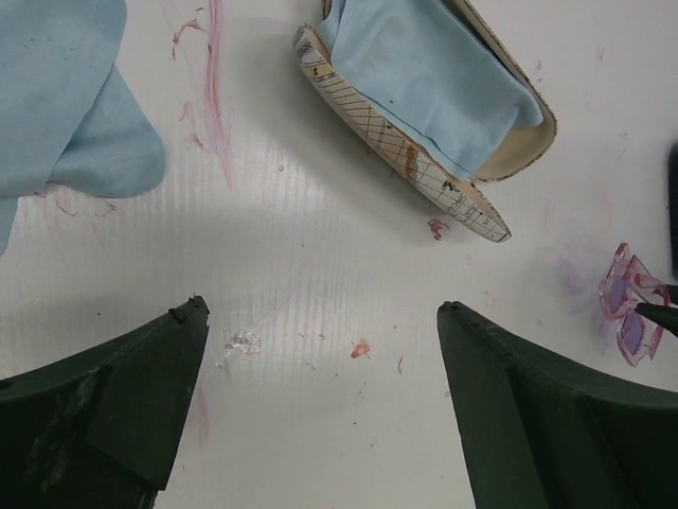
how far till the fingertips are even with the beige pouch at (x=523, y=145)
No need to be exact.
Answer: about 5 inches
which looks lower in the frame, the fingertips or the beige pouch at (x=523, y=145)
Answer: the fingertips
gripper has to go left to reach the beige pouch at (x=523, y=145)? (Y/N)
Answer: N
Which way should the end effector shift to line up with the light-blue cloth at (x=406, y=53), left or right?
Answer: right
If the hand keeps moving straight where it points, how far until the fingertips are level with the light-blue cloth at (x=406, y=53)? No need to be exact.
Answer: about 6 inches
